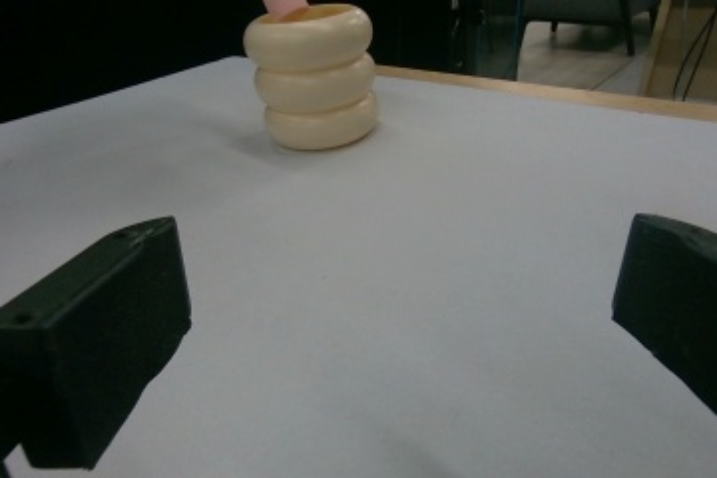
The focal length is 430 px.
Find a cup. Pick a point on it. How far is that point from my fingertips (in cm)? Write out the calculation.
Where the fingertips would meet: pixel (404, 264), depth ~ 11.2 cm
Cup: pixel (315, 78), depth ~ 32.8 cm
Ahead = object depth - fingertip depth = 32.8 - 11.2 = 21.6 cm
Right of the fingertips ~ -5.0 cm
Down from the fingertips ~ -12.8 cm
Straight-line distance = sqrt(ahead**2 + right**2 + down**2) = sqrt(21.6**2 + (-5.0)**2 + (-12.8)**2) = 25.6 cm
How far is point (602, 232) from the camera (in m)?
0.238
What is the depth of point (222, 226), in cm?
28.4
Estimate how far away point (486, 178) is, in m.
0.300
